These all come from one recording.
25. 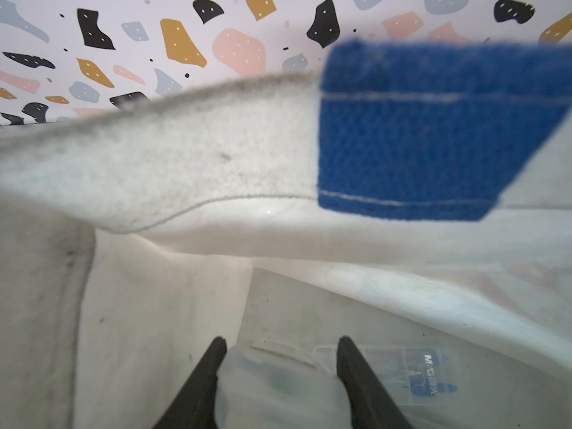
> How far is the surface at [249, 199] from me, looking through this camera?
~0.061 metres
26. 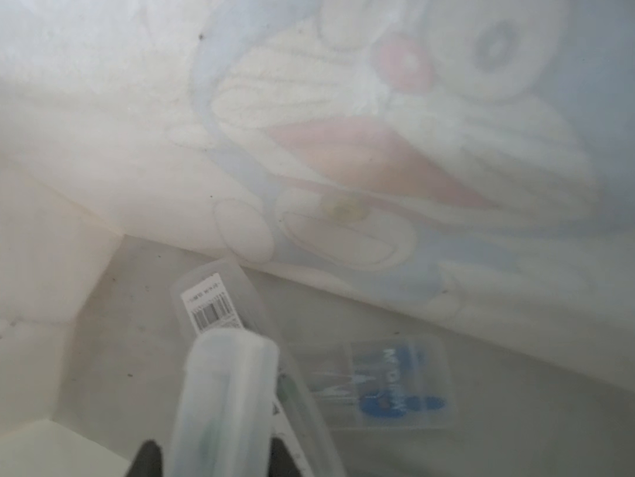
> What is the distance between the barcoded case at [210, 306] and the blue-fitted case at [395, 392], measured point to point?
~0.107 metres
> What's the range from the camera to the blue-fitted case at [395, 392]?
~0.223 metres
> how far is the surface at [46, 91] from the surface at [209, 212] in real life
~0.103 metres
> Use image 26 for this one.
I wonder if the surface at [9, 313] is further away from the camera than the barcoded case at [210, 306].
No
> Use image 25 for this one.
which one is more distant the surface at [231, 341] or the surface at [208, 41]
The surface at [208, 41]
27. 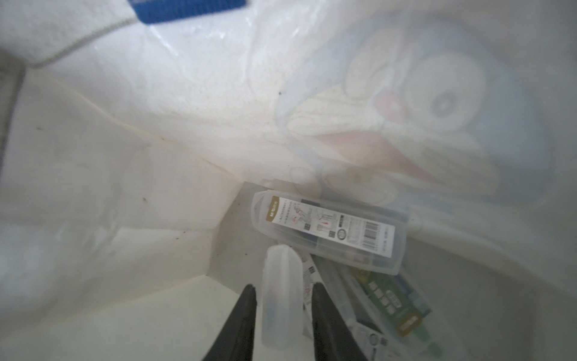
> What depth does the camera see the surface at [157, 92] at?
~0.096 metres
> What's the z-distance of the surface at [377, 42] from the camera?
~0.065 metres
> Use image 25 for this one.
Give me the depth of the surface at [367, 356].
~0.226 metres
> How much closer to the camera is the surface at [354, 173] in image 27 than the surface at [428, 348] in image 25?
0.064 metres
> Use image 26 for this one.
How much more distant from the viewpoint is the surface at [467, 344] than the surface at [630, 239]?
~0.114 metres
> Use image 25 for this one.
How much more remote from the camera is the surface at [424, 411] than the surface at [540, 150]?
~0.168 metres
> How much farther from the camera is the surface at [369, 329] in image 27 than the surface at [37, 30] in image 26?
0.101 metres
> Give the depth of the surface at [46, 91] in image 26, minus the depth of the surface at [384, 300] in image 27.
-0.069 metres
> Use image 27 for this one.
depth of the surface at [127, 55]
~0.082 metres
